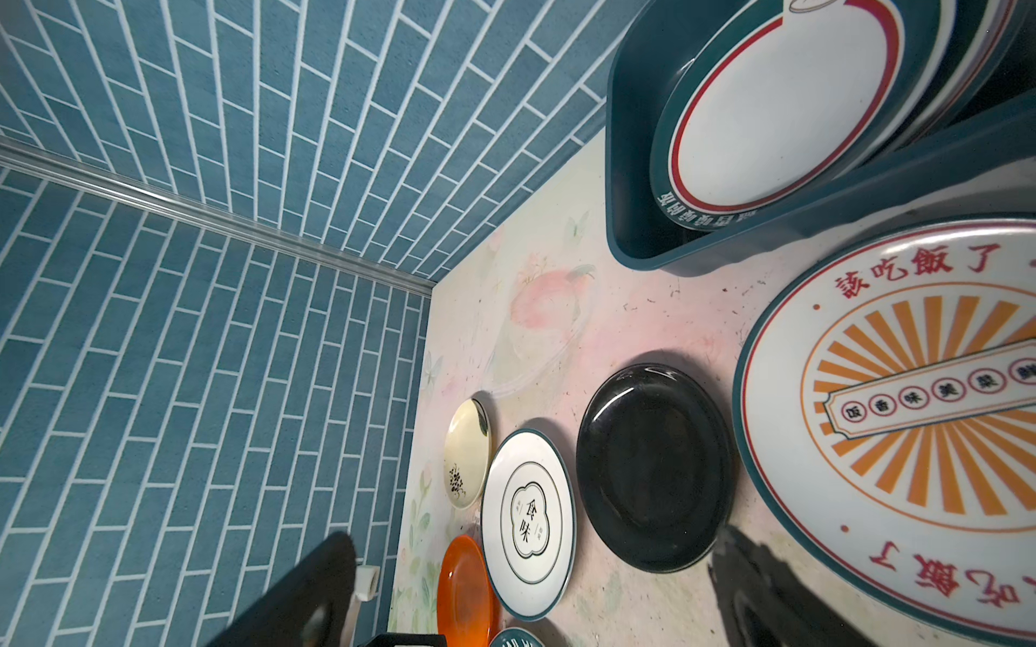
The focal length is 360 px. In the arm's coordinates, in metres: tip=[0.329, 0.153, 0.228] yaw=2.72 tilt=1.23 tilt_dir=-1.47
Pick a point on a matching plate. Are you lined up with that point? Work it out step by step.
Matching plate: pixel (886, 376)
Where the gripper would land if it went straight down: (829, 542)
Offset right in the picture ≈ 0.051 m
Offset up in the picture ≈ 0.077 m
Picture right, in the arm's axes = (cos(yaw), sin(yaw)) = (cos(2.72), sin(2.72)) = (-0.912, 0.409)
Picture up, in the arm's axes = (-sin(yaw), cos(yaw)) = (-0.409, -0.912)
Move = offset right × picture right + offset up × picture up = 0.051 × (-0.912, 0.409) + 0.077 × (-0.409, -0.912) = (-0.078, -0.049) m
New position = tip + move = (0.329, 0.153) + (-0.078, -0.049) = (0.251, 0.104) m
Distance to move = √((-0.078)² + (-0.049)²) = 0.092 m
Lined up (within 0.02 m)? 0.092 ≥ 0.02, so no
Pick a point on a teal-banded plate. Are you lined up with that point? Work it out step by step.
Teal-banded plate: pixel (804, 84)
Where the gripper would land if it went straight down: (829, 542)
Offset right in the picture ≈ 0.081 m, after correcting for the viewing angle (in raw pixels, the point is left of the landing spot)
Offset up in the picture ≈ 0.256 m
Picture right, in the arm's axes = (cos(yaw), sin(yaw)) = (cos(2.72), sin(2.72)) = (-0.912, 0.409)
Picture up, in the arm's axes = (-sin(yaw), cos(yaw)) = (-0.409, -0.912)
Move = offset right × picture right + offset up × picture up = 0.081 × (-0.912, 0.409) + 0.256 × (-0.409, -0.912) = (-0.179, -0.200) m
New position = tip + move = (0.329, 0.153) + (-0.179, -0.200) = (0.150, -0.047) m
Distance to move = √((-0.179)² + (-0.200)²) = 0.268 m
Lined up (within 0.02 m)? 0.268 ≥ 0.02, so no
